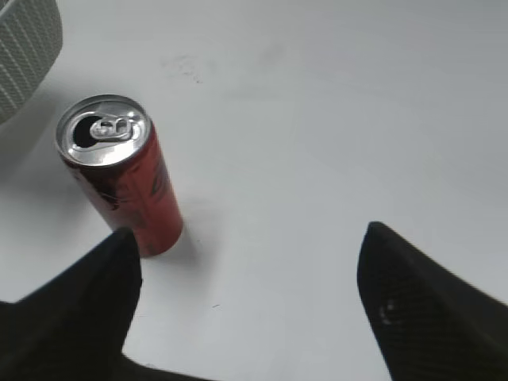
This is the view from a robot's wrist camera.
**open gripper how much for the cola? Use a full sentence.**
The breadth of the cola is about 0.053 metres.

